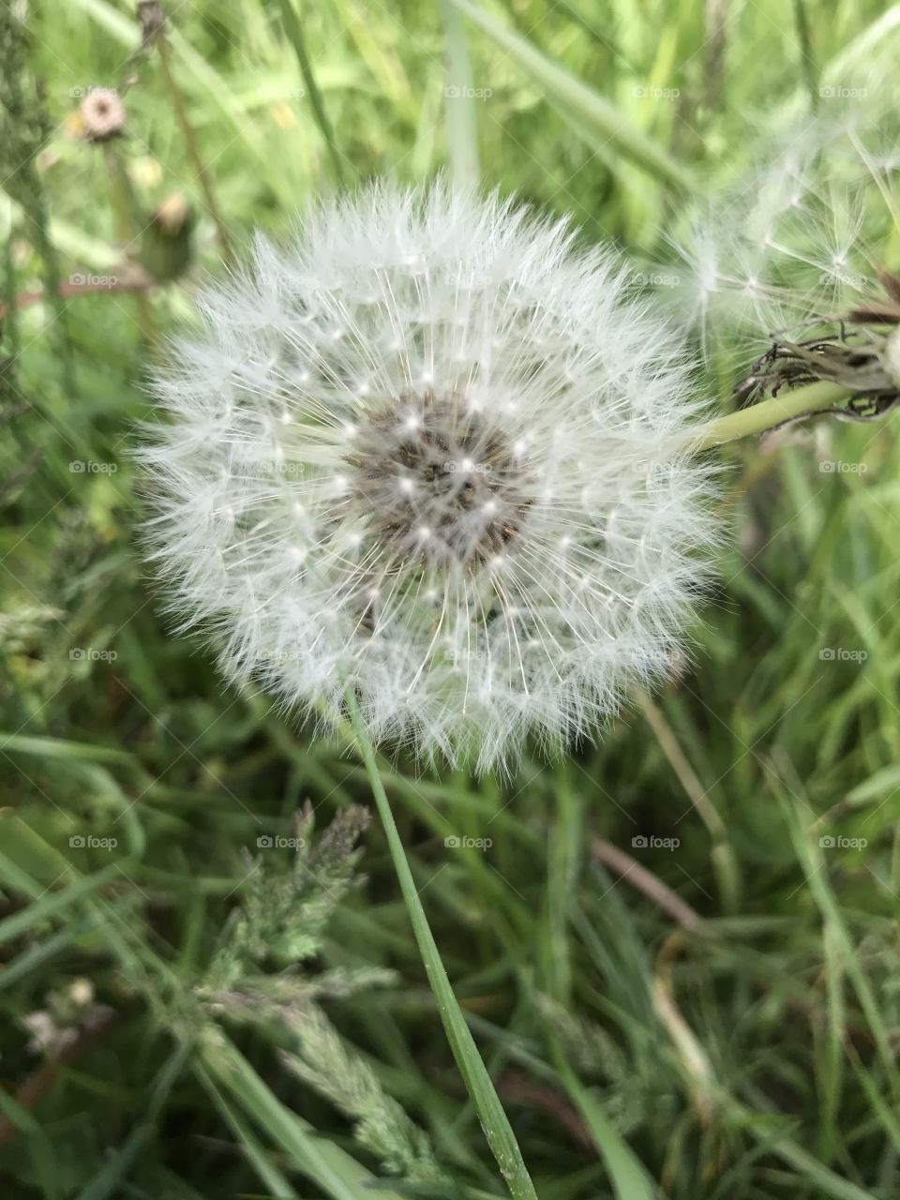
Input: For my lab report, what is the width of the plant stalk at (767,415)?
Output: 0.3 centimeters
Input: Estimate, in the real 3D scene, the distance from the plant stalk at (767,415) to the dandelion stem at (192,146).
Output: 8.2 centimeters
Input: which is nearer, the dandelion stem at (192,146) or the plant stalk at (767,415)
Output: The plant stalk
